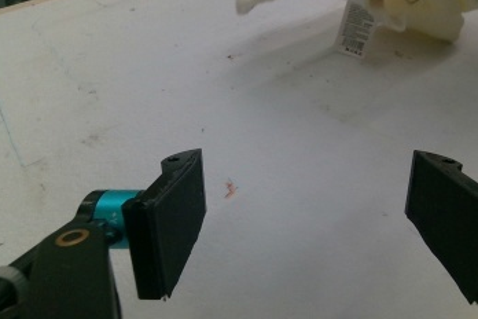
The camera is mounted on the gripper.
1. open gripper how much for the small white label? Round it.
3cm
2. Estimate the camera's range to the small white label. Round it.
26cm
